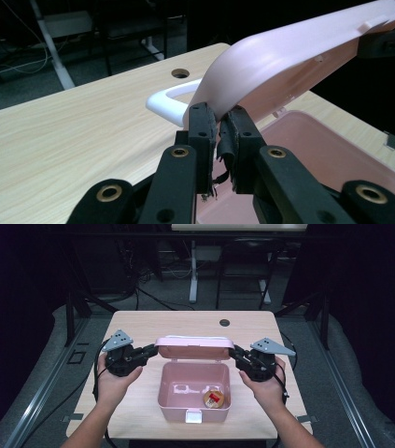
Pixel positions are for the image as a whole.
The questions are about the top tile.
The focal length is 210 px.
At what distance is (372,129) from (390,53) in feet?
1.18

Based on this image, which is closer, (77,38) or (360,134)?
(360,134)

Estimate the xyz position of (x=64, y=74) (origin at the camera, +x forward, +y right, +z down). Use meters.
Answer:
(1.467, -0.936, -0.263)

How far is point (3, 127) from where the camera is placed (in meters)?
0.39

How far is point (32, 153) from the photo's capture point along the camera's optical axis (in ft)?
1.16

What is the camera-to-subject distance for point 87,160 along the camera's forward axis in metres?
0.35

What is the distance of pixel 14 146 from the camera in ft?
1.19

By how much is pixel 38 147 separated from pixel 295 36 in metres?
0.43

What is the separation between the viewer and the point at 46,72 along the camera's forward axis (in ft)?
4.97

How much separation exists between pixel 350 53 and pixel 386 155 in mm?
322

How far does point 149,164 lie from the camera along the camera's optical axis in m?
0.36

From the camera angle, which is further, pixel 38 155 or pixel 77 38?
pixel 77 38

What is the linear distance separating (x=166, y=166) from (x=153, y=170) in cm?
30.5

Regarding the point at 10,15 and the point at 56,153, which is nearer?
the point at 56,153

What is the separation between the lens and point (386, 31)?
193 mm

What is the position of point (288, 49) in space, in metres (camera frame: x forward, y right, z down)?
(0.097, 0.043, -0.029)

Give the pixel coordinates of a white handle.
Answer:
[168,102]

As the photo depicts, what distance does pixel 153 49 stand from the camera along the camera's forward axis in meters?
1.87
